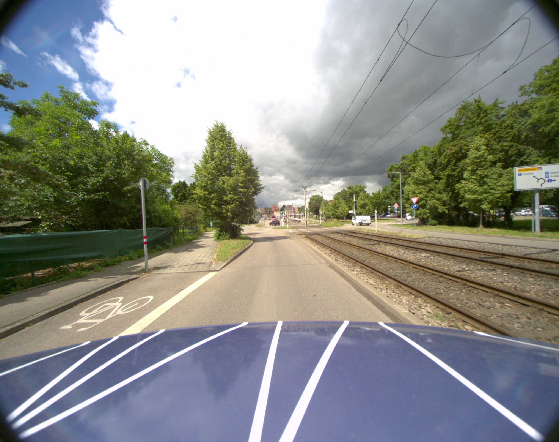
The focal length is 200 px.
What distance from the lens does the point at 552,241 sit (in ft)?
31.9

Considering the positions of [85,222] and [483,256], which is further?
[85,222]

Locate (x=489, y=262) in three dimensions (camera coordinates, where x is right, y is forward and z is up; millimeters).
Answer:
(7246, 6815, -1365)

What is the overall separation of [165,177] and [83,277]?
13899 millimetres

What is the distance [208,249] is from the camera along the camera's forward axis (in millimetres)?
11502

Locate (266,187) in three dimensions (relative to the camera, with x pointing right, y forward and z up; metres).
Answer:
(-1.24, 17.38, 3.15)

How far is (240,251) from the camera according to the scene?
1001cm

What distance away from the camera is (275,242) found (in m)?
15.8

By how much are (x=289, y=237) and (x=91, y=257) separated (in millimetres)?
13595

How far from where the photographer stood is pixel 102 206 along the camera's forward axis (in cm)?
1005

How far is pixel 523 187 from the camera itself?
11654mm

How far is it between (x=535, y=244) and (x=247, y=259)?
557 inches

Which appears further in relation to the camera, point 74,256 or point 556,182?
point 556,182

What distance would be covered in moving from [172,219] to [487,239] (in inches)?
788

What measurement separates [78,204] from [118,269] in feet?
10.9

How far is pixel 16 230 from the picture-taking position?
10508mm

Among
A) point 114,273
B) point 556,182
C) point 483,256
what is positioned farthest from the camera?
point 556,182

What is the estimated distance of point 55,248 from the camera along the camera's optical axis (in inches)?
203

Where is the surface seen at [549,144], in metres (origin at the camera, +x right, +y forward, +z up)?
(23.68, 17.32, 6.95)

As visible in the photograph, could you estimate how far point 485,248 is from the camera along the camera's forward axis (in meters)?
8.56

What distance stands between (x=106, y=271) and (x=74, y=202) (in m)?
3.72

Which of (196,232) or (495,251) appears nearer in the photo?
(495,251)

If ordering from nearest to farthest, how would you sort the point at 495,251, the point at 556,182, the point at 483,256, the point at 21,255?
the point at 21,255
the point at 483,256
the point at 495,251
the point at 556,182
